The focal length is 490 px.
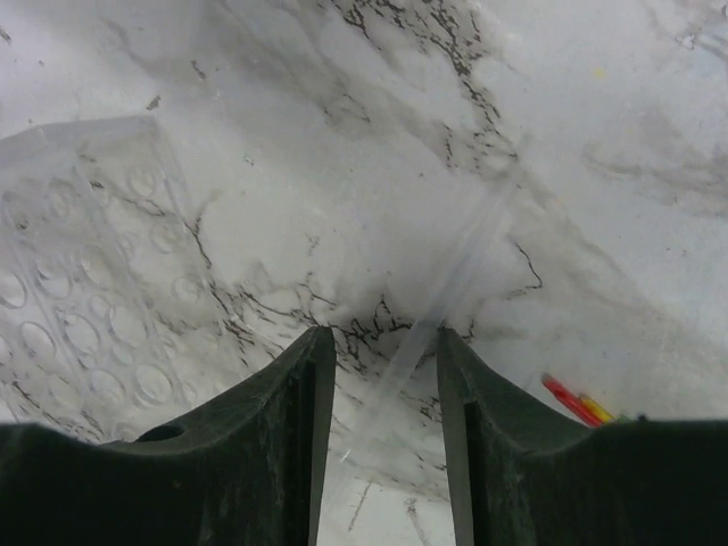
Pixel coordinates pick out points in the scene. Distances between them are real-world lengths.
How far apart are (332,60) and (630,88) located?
0.08 meters

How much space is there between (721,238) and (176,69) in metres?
0.16

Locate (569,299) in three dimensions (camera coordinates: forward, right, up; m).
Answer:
(0.134, 0.058, -0.008)

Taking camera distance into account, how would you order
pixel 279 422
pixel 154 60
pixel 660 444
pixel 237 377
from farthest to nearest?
pixel 237 377 → pixel 154 60 → pixel 279 422 → pixel 660 444

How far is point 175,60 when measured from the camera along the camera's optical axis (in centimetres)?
14.8

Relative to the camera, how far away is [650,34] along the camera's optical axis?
0.11m

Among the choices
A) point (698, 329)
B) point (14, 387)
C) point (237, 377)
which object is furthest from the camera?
point (14, 387)

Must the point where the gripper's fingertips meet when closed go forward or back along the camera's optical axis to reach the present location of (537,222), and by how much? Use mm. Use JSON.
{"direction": "back", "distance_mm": 19}

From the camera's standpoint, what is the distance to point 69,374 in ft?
0.70

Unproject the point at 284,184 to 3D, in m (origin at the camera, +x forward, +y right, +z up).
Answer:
(0.151, -0.023, 0.026)

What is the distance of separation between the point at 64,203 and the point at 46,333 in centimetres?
6.1

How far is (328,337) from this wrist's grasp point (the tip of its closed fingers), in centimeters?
1.9

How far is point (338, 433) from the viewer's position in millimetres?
178

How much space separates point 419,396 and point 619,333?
0.07m

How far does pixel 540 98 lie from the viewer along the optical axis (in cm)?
12.0

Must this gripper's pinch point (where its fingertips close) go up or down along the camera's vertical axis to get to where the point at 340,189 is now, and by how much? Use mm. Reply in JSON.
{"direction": "up", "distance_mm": 44}

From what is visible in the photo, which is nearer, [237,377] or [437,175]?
[437,175]

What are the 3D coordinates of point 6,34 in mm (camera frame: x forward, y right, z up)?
(164, -112, 75)

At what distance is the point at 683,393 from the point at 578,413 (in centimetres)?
3.0

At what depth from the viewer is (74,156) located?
0.565 feet

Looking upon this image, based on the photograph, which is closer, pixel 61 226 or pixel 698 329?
pixel 698 329

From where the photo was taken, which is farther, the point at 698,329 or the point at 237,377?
the point at 237,377

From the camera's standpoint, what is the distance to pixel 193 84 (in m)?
0.15

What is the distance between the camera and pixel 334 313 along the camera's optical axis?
161mm

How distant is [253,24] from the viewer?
137mm

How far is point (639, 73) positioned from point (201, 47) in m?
0.12

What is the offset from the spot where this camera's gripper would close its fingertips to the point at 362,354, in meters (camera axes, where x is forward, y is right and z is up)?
(0.014, -0.007, -0.007)
